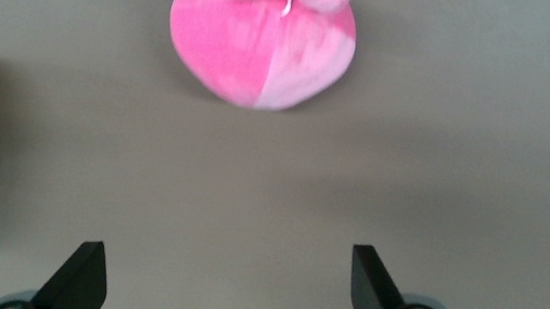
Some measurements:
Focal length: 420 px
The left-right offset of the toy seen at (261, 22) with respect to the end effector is 14 millimetres right.
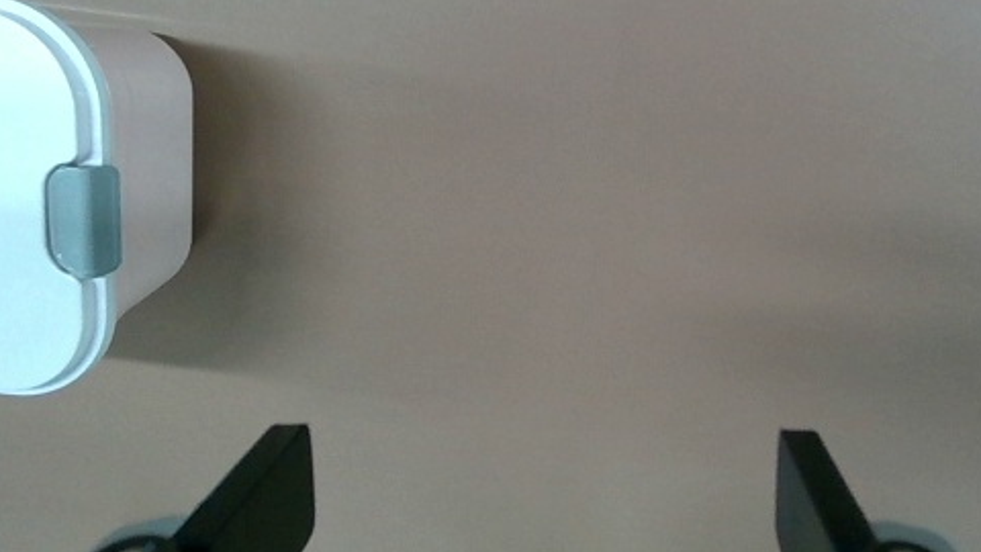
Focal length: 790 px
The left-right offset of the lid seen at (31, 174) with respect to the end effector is 309 millimetres left.
